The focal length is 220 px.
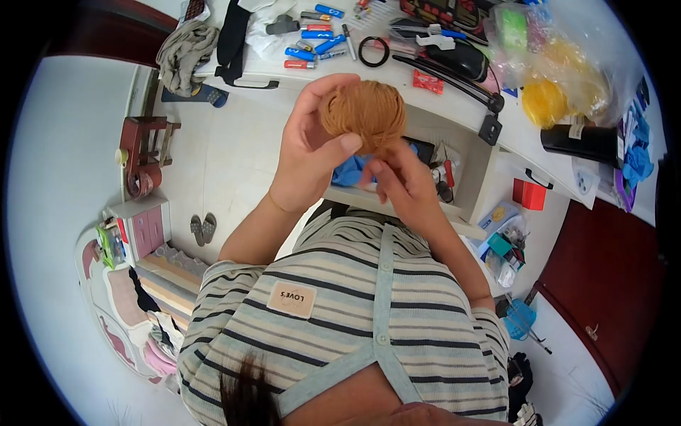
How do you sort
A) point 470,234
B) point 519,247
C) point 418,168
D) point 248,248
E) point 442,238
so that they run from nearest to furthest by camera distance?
point 418,168 → point 442,238 → point 248,248 → point 470,234 → point 519,247

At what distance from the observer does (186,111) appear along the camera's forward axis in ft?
3.868

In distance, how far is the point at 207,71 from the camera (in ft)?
0.911

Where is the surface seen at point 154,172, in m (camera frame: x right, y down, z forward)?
(-1.529, -0.302, 1.266)

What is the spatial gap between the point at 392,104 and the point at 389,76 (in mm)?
189

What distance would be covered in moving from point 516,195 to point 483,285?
142.9cm

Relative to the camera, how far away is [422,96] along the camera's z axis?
0.911 ft

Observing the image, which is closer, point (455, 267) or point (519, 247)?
point (455, 267)

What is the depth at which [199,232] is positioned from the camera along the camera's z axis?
144.8 centimetres

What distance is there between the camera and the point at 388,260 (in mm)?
225

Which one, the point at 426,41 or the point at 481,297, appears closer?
the point at 426,41

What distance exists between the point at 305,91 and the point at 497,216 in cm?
157.2

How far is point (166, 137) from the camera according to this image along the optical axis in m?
1.112

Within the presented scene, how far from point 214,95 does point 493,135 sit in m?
1.507

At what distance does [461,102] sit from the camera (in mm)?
276

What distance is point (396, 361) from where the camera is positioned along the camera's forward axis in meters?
0.148

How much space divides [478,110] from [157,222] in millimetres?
2045

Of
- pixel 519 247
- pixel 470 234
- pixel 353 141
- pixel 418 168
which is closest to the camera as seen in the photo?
pixel 353 141

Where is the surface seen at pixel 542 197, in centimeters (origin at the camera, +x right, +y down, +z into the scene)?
(139.5, -8.2, 101.9)

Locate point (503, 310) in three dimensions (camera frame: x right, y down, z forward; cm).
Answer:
(147.8, 92.6, 141.4)

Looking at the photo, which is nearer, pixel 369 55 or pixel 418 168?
pixel 418 168

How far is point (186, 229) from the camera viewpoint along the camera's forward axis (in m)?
1.459

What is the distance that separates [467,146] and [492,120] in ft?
0.557
